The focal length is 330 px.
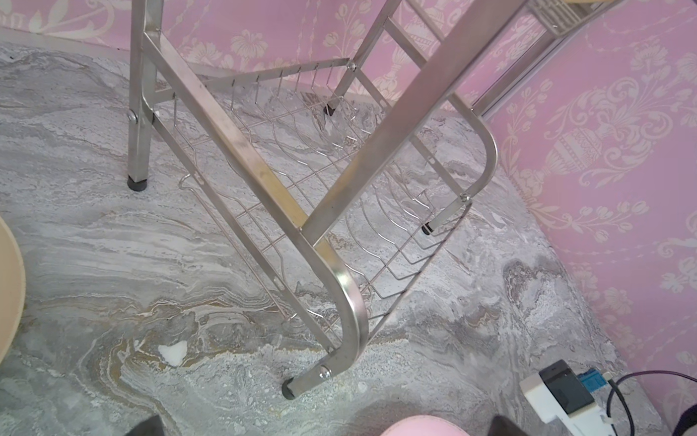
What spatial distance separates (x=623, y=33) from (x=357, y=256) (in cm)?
66.3

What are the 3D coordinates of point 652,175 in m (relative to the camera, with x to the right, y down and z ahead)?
(0.546, -0.069, 0.653)

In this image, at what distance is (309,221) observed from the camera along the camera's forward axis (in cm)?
17.7

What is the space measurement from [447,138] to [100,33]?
23.51 inches

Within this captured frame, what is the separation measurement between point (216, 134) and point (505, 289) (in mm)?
506

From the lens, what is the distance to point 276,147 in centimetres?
43.7

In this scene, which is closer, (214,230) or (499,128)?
(214,230)

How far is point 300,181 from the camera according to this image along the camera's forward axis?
42.2 cm

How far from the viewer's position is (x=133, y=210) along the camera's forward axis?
11.44 inches

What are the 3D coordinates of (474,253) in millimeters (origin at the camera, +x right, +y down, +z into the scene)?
(201, 56, 553)

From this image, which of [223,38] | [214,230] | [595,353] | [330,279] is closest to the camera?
[330,279]

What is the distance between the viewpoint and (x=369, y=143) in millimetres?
141

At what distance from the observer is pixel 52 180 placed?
10.50 inches

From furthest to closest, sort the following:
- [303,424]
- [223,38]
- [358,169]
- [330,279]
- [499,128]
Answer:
[499,128] → [223,38] → [303,424] → [330,279] → [358,169]

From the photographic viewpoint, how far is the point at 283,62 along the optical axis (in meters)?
0.518

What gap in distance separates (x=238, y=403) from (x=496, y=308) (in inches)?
15.78

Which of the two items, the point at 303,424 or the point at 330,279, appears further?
the point at 303,424

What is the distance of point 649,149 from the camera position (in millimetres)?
655

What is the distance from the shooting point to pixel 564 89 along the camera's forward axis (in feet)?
2.458

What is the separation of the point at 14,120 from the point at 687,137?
0.929 meters

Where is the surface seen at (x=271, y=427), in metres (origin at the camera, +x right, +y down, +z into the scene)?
(-0.064, 0.161, 0.260)

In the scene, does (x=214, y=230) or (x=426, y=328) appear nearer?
(x=214, y=230)

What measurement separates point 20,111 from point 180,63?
0.666 feet
